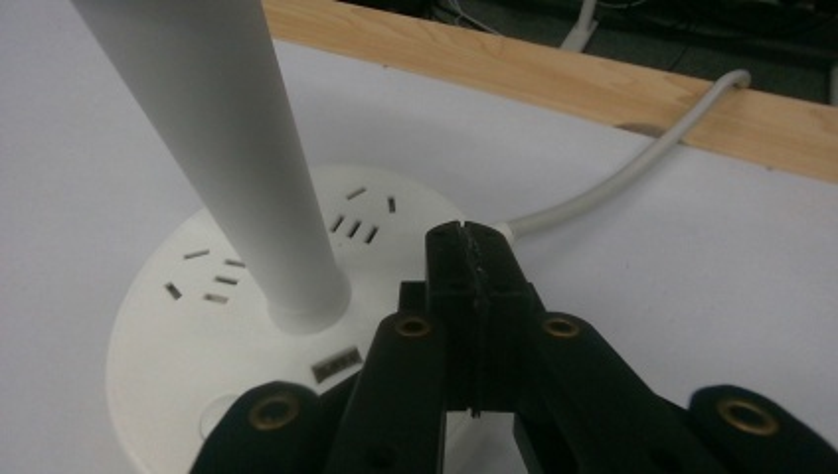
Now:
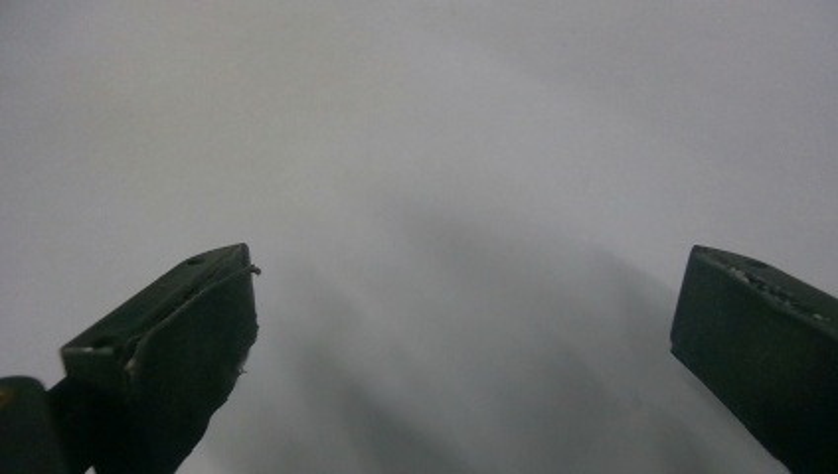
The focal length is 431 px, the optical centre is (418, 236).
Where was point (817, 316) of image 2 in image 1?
on the gripper
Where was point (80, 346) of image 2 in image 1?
on the gripper
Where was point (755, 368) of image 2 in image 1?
on the gripper
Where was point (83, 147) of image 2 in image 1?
out of view
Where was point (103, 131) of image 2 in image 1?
out of view
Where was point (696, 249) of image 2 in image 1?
on the gripper
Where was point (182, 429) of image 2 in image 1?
on the gripper
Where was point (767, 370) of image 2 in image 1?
on the gripper
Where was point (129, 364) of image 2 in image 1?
on the gripper
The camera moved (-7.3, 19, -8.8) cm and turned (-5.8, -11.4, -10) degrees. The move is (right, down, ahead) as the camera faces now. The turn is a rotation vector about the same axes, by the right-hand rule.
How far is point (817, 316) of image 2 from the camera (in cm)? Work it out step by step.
Match in image 1: it moves with the camera, so can't triangulate
Depth by eye ~ 6.2 cm
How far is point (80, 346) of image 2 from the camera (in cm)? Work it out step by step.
Match in image 1: it moves with the camera, so can't triangulate
Depth by eye ~ 5.5 cm
